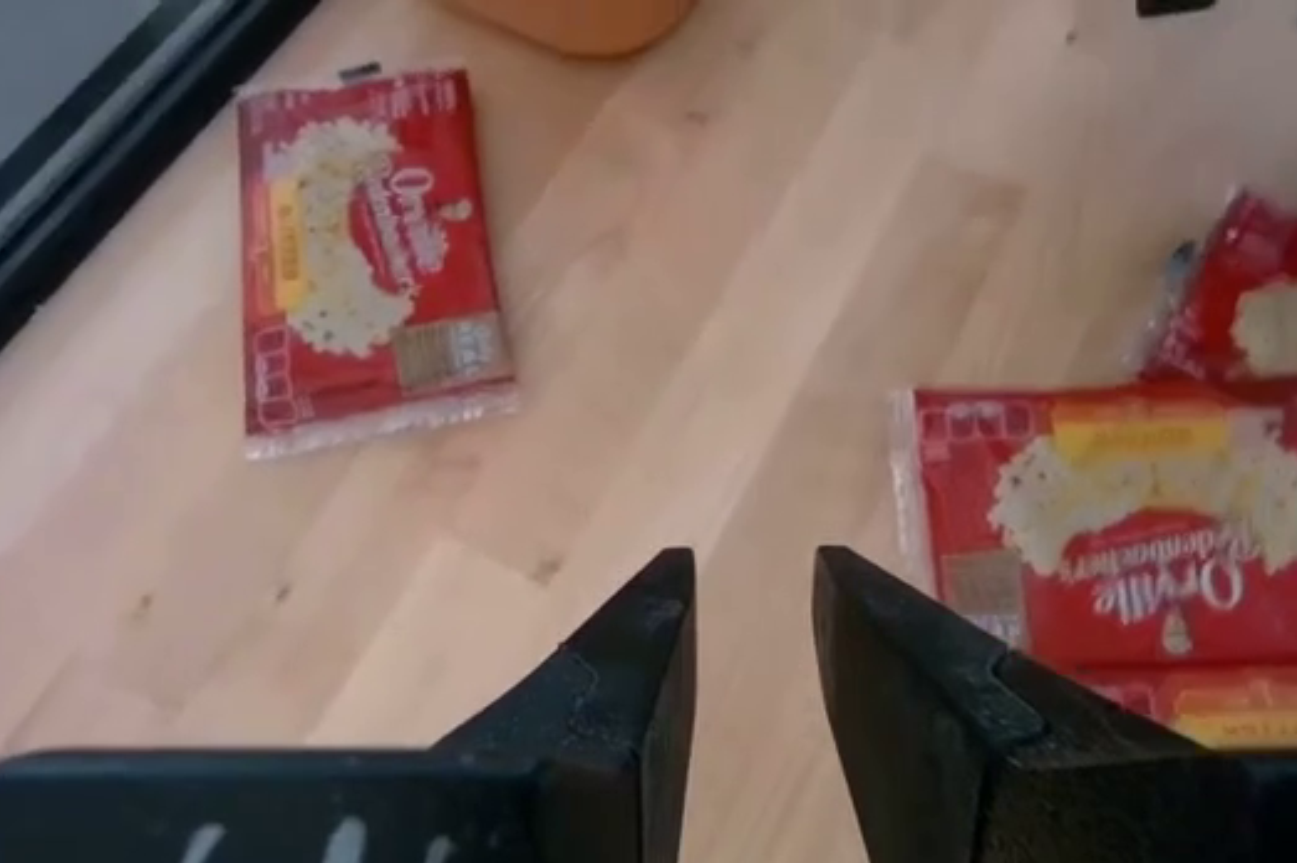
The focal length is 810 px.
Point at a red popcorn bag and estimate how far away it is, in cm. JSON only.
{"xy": [373, 321], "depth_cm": 31.5}
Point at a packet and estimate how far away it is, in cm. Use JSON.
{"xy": [1288, 306], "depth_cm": 31.3}
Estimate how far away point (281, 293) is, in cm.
32.0
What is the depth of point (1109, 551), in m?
0.281
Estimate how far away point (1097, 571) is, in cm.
27.9
